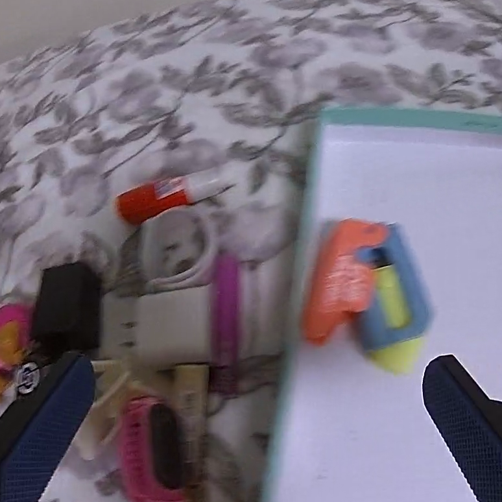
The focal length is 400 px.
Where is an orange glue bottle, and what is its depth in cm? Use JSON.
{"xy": [138, 205], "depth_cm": 26.3}
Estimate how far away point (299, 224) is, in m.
0.250
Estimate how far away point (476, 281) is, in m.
0.203
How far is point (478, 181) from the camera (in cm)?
23.4
